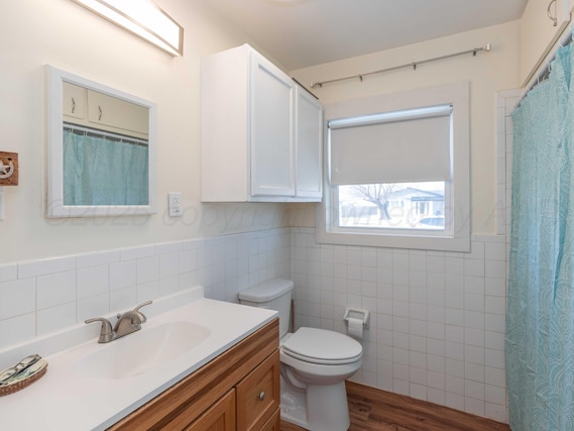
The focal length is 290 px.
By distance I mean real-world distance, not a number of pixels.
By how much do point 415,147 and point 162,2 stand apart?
5.50 feet

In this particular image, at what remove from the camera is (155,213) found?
4.41ft

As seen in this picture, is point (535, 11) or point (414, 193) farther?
point (414, 193)

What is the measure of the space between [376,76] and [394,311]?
170cm

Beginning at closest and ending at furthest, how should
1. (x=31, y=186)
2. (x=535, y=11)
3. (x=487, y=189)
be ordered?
(x=31, y=186) → (x=535, y=11) → (x=487, y=189)

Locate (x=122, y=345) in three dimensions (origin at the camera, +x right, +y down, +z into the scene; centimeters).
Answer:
(-60, 48, 109)

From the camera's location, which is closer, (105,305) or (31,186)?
(31,186)

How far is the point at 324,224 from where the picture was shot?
2283mm

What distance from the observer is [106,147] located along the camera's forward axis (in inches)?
45.8

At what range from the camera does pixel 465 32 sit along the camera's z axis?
1800mm

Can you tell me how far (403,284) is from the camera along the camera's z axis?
2.00 meters

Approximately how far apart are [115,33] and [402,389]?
8.54 feet

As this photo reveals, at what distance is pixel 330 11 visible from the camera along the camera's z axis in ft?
5.43

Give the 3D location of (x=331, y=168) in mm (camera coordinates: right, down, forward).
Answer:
(357, -375, 2282)

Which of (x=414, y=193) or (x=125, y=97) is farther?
(x=414, y=193)

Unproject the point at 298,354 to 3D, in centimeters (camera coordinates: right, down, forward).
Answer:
(7, 82, 171)

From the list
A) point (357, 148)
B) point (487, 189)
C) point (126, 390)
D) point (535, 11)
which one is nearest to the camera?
point (126, 390)

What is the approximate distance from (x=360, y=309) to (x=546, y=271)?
1238 millimetres

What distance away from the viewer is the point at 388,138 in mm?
2069

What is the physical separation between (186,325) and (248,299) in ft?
1.92

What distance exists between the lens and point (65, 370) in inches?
35.5

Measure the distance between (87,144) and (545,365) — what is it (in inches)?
76.3

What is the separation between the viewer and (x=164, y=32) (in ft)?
4.29
